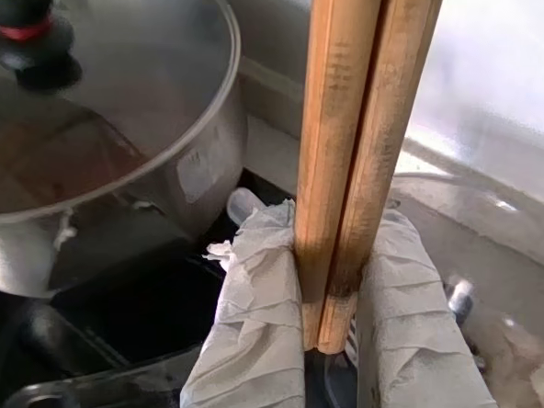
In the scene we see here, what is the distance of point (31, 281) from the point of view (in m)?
0.344

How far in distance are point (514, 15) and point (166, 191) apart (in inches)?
9.44

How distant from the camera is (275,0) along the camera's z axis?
503 mm

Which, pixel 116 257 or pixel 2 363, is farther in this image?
pixel 2 363

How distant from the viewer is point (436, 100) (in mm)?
449

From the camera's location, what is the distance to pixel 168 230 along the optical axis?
29.3cm

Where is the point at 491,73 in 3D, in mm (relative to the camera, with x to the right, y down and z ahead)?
(146, -86, 410)

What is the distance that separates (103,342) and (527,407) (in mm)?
273

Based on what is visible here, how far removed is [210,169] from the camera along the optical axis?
378 mm

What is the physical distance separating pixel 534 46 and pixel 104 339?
33.7 centimetres

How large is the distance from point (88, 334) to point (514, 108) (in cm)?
32.9

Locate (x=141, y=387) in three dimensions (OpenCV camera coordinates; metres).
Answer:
(-0.069, 0.096, 0.306)

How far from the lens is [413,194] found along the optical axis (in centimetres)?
46.8

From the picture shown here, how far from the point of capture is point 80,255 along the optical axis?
0.287 metres

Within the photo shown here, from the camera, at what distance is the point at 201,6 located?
17.15 inches

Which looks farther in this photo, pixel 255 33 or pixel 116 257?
pixel 255 33

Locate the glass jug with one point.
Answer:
[527,302]

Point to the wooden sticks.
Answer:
(369, 99)
